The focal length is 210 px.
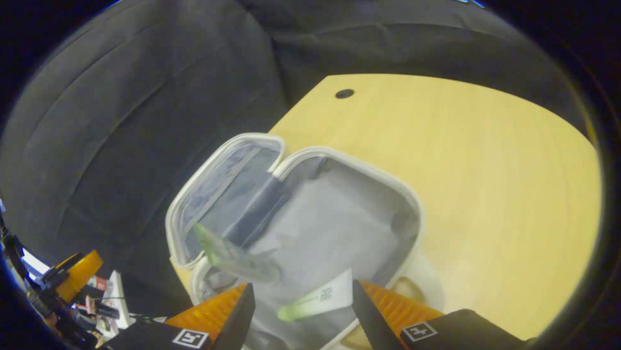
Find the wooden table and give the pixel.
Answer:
[482, 175]

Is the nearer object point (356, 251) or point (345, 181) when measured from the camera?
point (356, 251)

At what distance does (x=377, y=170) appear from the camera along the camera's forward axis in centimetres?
26.0

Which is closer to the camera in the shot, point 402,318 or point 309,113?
point 402,318

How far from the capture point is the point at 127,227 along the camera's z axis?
0.610 metres

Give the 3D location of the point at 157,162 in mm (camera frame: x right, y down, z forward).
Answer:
(-646, -84, 698)

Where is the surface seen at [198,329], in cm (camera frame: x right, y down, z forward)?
(-5.6, 8.7, 6.2)

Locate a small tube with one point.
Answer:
(317,303)

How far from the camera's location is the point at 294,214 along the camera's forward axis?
326 millimetres

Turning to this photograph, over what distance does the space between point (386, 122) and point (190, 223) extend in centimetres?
45.8

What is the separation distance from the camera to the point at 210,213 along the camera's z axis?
1.129 feet

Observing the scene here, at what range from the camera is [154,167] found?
27.14 inches

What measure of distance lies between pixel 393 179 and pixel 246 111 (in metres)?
0.867

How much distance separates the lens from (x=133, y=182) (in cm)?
62.4

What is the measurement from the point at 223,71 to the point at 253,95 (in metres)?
0.198

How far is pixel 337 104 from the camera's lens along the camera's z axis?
523mm

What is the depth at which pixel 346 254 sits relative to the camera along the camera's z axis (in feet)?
0.847

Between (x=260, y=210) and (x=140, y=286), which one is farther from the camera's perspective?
(x=140, y=286)

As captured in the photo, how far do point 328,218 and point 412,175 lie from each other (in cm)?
15.3
